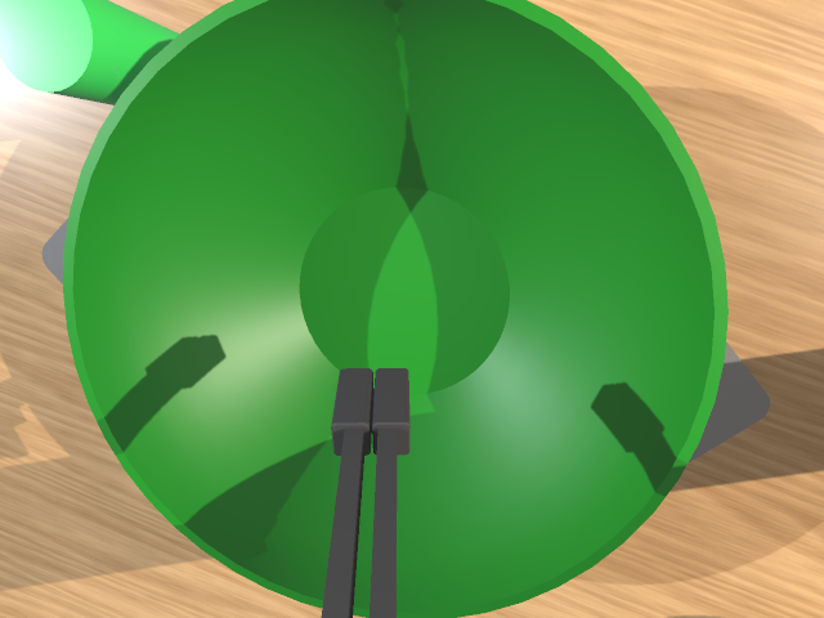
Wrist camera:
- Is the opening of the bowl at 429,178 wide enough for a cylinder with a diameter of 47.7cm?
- No.
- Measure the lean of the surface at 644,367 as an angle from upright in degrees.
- 34°.
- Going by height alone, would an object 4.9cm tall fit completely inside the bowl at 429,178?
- Yes.
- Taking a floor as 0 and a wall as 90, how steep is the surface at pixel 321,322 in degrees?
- 0°.
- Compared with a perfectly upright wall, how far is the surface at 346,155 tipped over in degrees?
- 49°.
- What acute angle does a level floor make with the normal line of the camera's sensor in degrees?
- 74°.
